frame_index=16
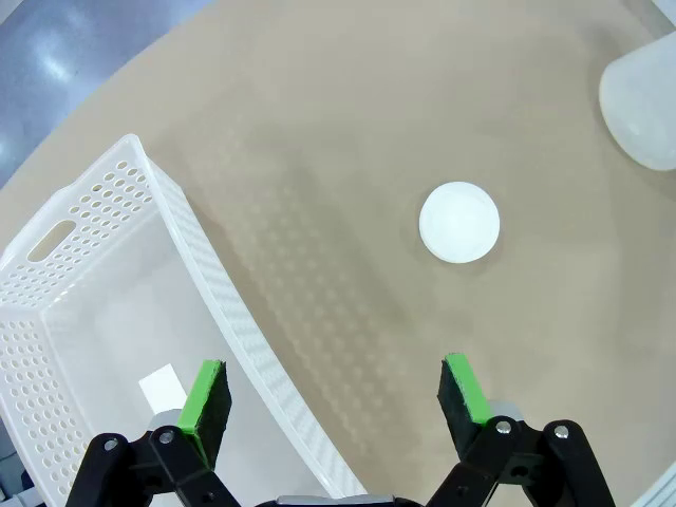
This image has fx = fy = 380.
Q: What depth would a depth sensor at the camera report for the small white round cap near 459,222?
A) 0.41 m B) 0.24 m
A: B)
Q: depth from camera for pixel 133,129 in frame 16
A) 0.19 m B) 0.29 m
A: B)
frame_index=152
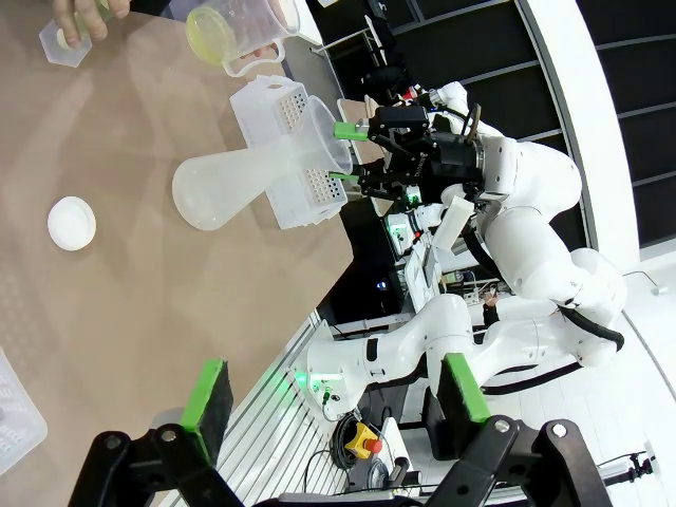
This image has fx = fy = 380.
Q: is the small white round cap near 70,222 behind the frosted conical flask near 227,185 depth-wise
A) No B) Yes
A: A)
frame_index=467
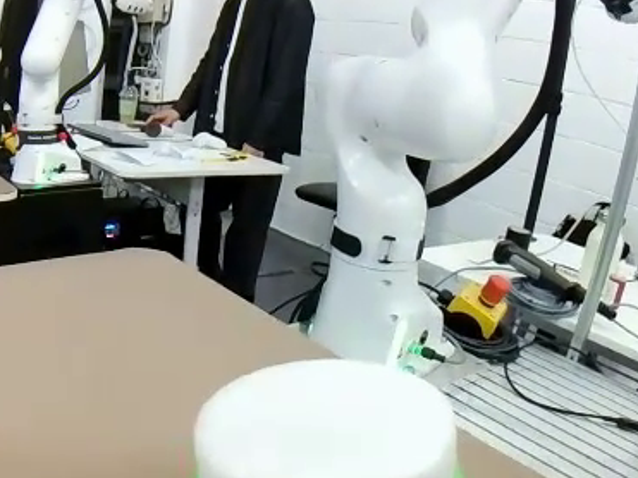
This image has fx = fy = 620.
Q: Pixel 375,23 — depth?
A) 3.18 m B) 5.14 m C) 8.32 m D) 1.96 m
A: A)
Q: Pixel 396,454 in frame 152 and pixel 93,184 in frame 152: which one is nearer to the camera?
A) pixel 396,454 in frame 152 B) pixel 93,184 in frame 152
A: B)
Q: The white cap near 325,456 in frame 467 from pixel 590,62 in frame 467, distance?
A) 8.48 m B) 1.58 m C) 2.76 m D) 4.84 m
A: C)
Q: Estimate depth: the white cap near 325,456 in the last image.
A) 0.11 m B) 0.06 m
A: A)
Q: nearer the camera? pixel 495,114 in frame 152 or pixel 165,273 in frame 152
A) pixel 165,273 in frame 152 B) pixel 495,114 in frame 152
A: A)
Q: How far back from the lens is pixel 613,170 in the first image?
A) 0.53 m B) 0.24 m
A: B)
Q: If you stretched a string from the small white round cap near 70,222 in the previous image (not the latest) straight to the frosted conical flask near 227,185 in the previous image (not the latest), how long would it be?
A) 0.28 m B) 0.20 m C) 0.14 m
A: B)
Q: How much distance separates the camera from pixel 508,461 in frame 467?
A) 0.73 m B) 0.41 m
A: B)
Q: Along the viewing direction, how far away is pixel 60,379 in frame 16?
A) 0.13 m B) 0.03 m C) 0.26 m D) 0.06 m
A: C)
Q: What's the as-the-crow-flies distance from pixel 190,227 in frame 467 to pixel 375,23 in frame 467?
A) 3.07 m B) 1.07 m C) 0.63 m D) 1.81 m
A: D)
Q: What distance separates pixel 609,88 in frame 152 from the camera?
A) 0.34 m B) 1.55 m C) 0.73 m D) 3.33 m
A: D)
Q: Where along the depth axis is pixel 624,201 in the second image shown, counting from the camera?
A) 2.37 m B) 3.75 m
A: B)
